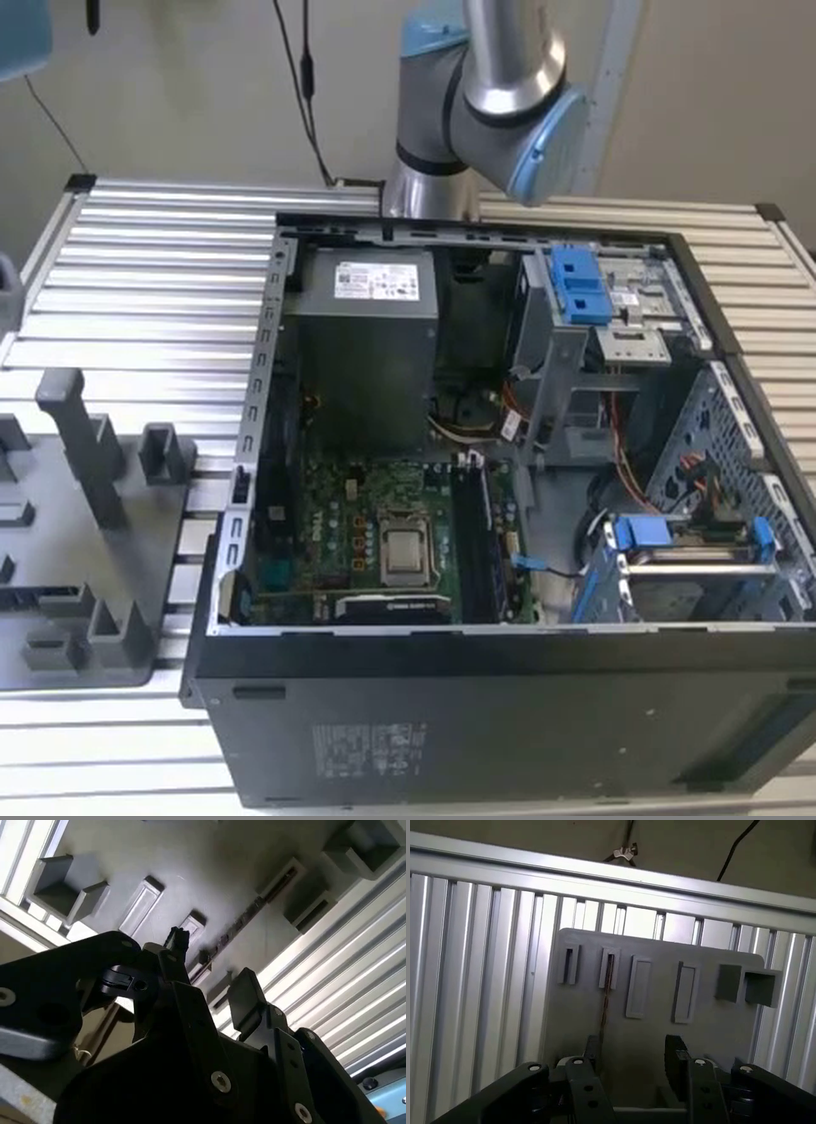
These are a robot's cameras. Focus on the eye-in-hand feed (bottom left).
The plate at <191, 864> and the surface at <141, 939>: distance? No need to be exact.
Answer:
8 cm
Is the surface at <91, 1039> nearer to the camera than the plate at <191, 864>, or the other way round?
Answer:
The plate at <191, 864>
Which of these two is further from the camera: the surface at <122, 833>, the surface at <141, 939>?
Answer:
The surface at <141, 939>
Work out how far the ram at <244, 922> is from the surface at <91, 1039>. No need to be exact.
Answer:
39 cm
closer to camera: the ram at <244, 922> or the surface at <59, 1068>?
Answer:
The surface at <59, 1068>
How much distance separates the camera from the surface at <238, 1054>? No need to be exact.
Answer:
9 cm
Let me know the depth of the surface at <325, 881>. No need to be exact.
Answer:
20 cm
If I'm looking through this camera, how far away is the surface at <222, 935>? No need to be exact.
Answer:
23 cm
